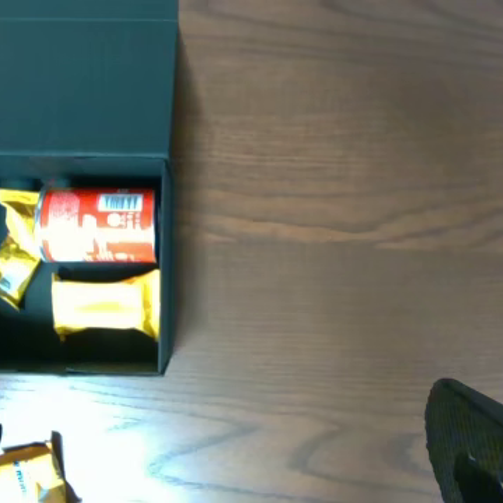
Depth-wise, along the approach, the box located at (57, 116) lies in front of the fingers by 33cm.
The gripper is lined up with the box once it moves 13cm left and 1cm up.
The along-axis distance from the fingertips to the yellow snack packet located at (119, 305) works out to 28cm.
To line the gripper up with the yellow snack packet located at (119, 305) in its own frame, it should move 8cm left and 14cm down.
